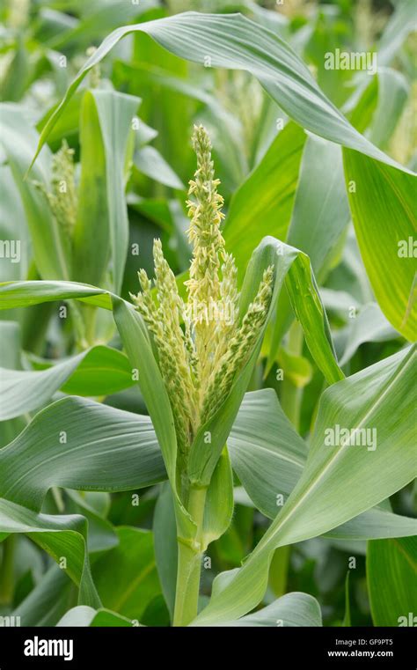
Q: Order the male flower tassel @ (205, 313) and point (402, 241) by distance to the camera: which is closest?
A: Closer: the male flower tassel @ (205, 313)
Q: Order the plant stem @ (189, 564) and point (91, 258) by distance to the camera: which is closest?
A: Closer: the plant stem @ (189, 564)
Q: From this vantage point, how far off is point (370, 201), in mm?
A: It's 1134 mm away.
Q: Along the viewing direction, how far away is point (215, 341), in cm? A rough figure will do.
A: Its depth is about 95 cm.
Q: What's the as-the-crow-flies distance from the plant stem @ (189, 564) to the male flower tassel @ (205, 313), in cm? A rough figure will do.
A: Around 20 cm.
